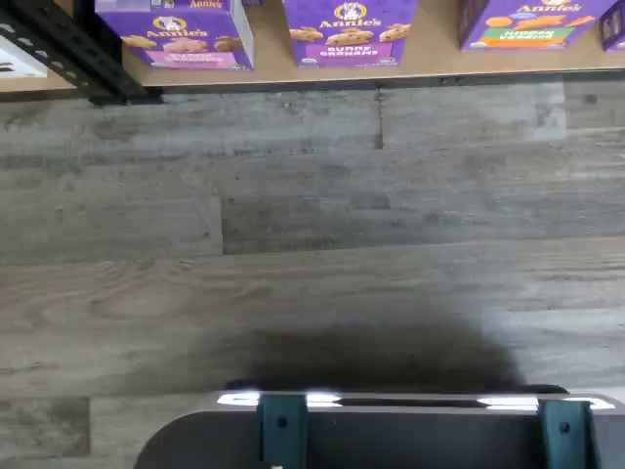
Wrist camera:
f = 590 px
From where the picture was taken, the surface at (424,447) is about 510 mm away.
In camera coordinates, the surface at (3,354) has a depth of 857 mm.
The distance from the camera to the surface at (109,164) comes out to 871 mm.
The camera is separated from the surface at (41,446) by 845 mm.
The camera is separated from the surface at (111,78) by 763 mm.
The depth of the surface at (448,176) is 852 mm.
